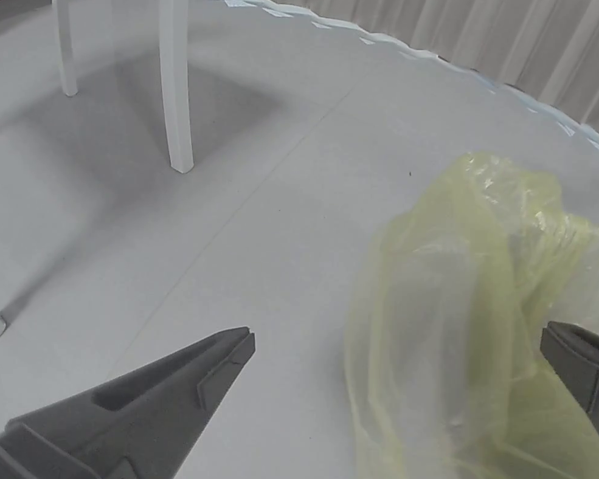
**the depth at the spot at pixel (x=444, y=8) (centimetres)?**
88.9

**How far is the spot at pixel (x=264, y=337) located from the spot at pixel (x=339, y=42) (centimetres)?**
105.0

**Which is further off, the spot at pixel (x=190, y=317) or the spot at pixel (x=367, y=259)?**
spot at pixel (x=367, y=259)

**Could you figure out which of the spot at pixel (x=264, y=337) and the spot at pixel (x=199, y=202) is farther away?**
spot at pixel (x=199, y=202)

